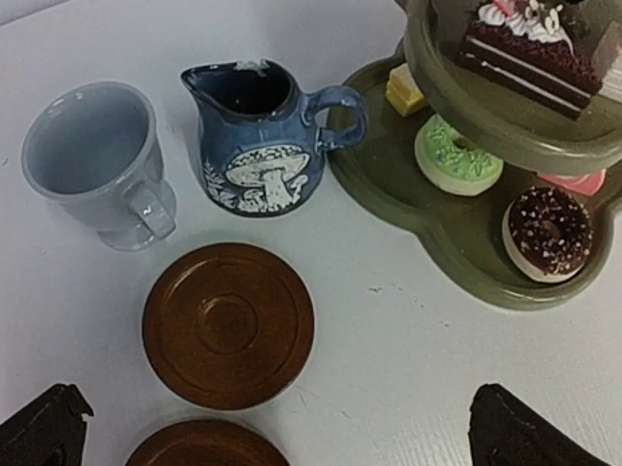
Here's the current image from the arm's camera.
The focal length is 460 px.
If the chocolate sprinkled doughnut @ (x=548, y=223) tows the pale blue cup behind it, which way is the pair heading in the image, right or left? right
Two claims: the chocolate sprinkled doughnut @ (x=548, y=223) is to the left of the green iced doughnut @ (x=452, y=163), or the chocolate sprinkled doughnut @ (x=548, y=223) is to the right of the green iced doughnut @ (x=452, y=163), from the camera's view. Which direction appears in the true claim: right or left? right
Is the gripper's horizontal pixel coordinate smaller or larger than the pale blue cup's, when x is measured from the right edge of the camera image? smaller
If I push the green iced doughnut @ (x=452, y=163) from its right side, will it move toward the centre or away from the centre of the photo? toward the centre
